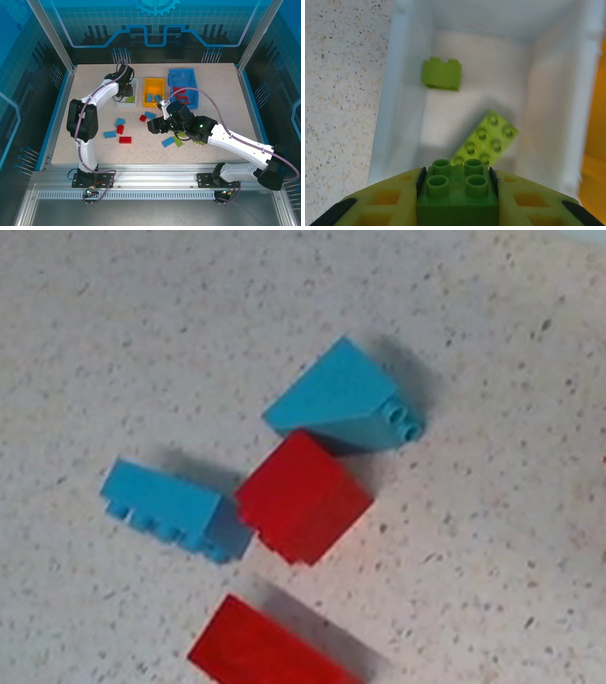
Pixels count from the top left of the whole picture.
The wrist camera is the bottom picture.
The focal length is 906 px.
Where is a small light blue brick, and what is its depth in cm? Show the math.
Pixel: (167, 507)
Edge pixels: (103, 480), (249, 539)
Apparent size = √((249 − 103)² + (539 − 480)²) = 157 px
Physical size ≈ 7.0 cm
Distance = focal length × physical size / apparent size = 906 × 7.0 / 157 = 40.4 cm
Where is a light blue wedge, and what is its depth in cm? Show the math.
Pixel: (341, 399)
Edge pixels: (303, 373), (380, 449)
Apparent size = √((380 − 303)² + (449 − 373)²) = 108 px
Physical size ≈ 4.4 cm
Distance = focal length × physical size / apparent size = 906 × 4.4 / 108 = 36.9 cm
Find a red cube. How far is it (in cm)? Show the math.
Pixel: (300, 495)
Edge pixels: (261, 540), (340, 461)
Apparent size = √((340 − 261)² + (540 − 461)²) = 112 px
Physical size ≈ 4.3 cm
Distance = focal length × physical size / apparent size = 906 × 4.3 / 112 = 34.8 cm
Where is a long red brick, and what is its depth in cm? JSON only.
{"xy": [273, 670], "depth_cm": 33.6}
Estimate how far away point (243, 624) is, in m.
0.35
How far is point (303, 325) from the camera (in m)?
0.42
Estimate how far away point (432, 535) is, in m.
0.35
